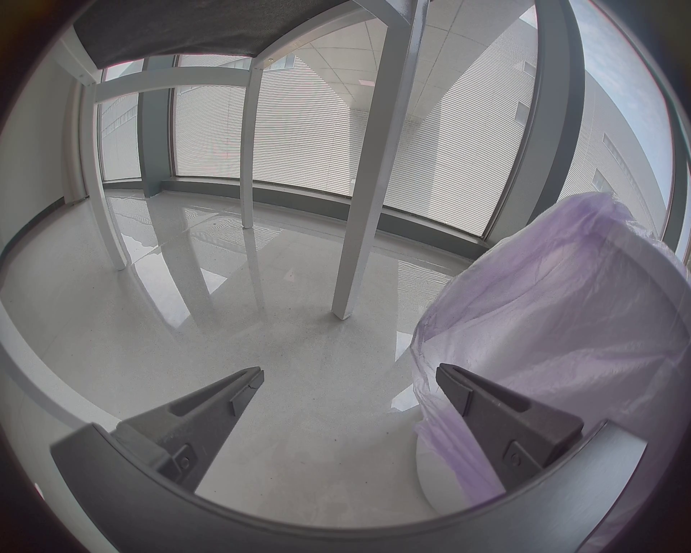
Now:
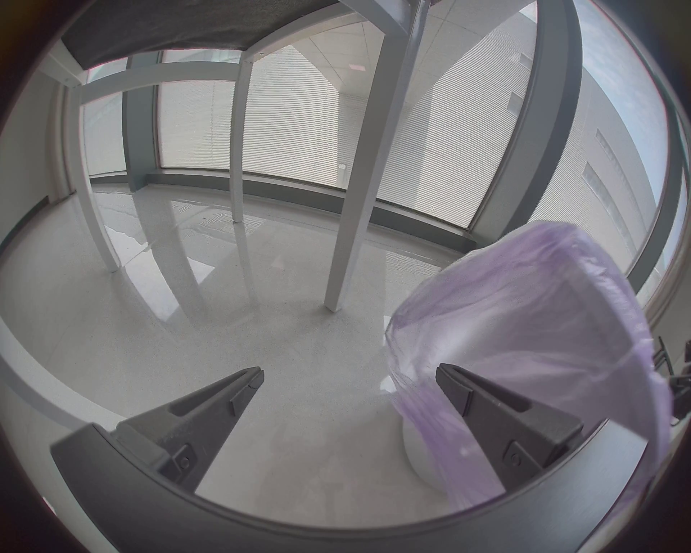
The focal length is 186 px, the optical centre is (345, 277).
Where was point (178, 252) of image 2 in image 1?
[186, 255]
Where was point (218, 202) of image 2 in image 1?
[230, 209]
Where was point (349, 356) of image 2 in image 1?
[359, 367]
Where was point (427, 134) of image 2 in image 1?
[437, 142]
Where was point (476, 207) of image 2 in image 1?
[490, 215]
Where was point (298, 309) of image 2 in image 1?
[306, 316]
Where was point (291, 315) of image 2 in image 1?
[297, 321]
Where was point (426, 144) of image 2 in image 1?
[437, 153]
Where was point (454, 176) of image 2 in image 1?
[466, 184]
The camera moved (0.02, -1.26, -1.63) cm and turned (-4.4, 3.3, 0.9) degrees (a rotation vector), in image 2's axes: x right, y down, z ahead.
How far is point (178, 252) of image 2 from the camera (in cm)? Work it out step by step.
Same point in image 1: (186, 255)
Lens distortion: too large to triangulate
Estimated depth ≈ 31.8 cm
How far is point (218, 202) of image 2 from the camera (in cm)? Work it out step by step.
Same point in image 1: (230, 209)
Lens distortion: too large to triangulate
Estimated depth ≈ 51.7 cm
